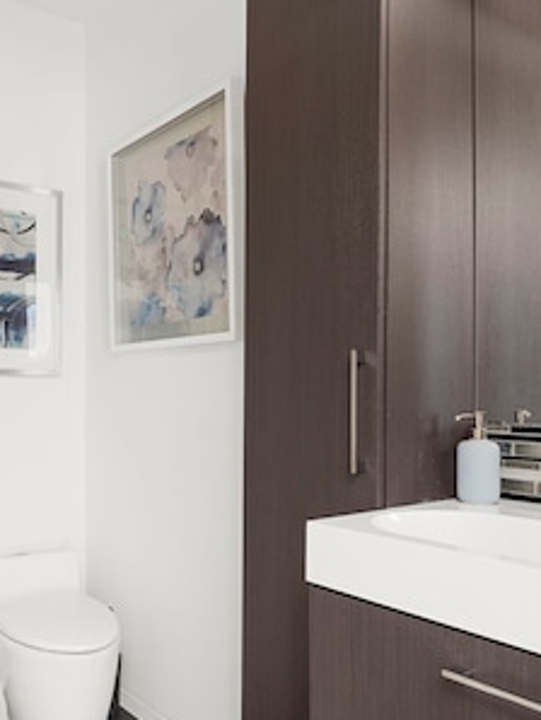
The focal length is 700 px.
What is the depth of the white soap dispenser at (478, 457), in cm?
144.0
